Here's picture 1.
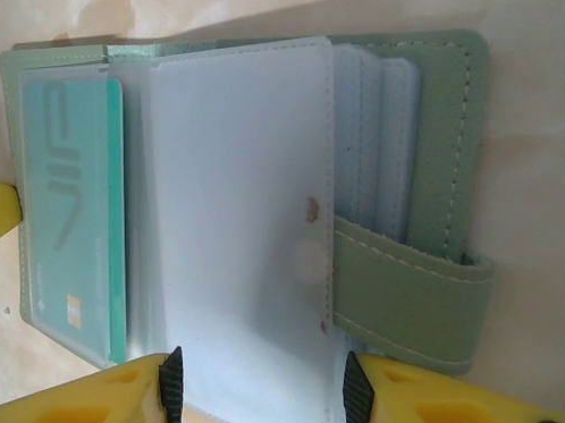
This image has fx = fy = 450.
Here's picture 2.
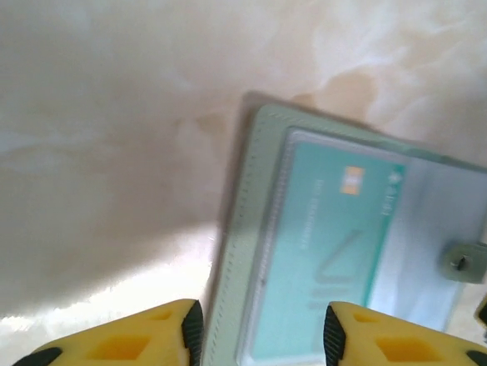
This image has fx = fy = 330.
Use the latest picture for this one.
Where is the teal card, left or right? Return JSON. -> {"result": "right"}
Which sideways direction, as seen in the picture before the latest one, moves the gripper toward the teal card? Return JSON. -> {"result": "left"}
